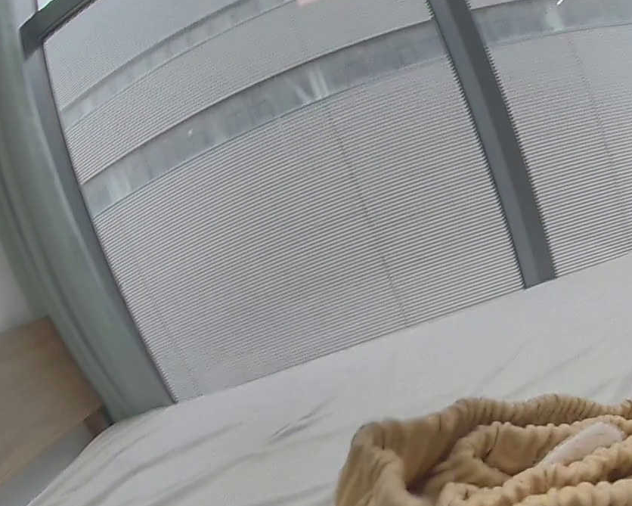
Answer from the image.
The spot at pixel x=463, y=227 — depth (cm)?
Somewhere near 119.8 cm.
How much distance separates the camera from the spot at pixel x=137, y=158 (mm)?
That's 1411 mm.
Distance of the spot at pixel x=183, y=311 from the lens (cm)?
Its depth is about 140.0 cm.
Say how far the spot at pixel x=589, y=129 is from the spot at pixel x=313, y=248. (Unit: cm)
About 92.5 cm.
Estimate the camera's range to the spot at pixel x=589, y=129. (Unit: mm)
989 mm, roughly.
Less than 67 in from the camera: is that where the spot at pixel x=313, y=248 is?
yes
